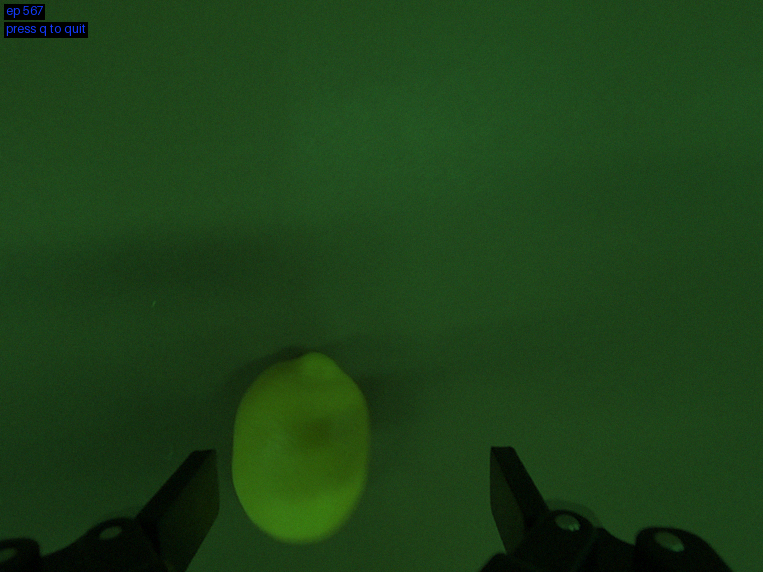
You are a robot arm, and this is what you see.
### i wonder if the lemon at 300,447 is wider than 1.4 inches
yes

